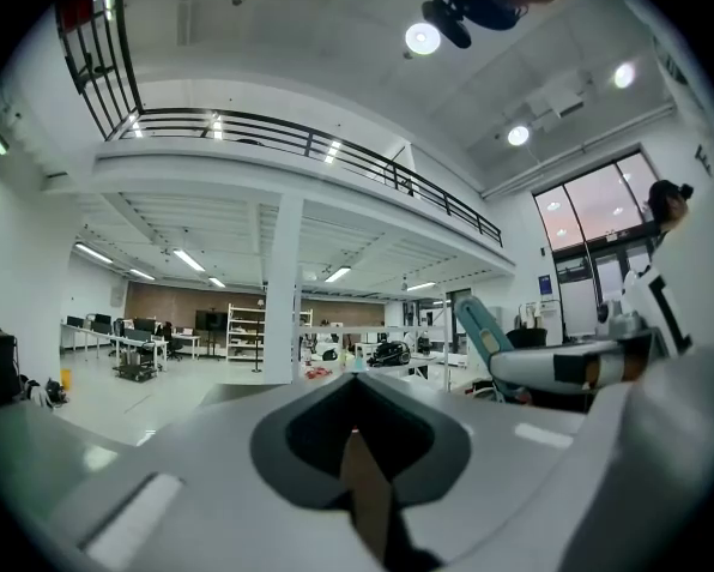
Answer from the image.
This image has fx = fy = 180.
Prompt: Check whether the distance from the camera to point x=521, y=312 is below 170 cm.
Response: No.

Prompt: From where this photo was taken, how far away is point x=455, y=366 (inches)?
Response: 193.7 in.

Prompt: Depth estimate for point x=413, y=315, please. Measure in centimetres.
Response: 239.4 cm.

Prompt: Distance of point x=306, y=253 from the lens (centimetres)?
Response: 338.4 cm.

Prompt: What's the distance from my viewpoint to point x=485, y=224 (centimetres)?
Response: 390.1 cm.

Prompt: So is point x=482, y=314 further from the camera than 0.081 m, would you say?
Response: Yes.

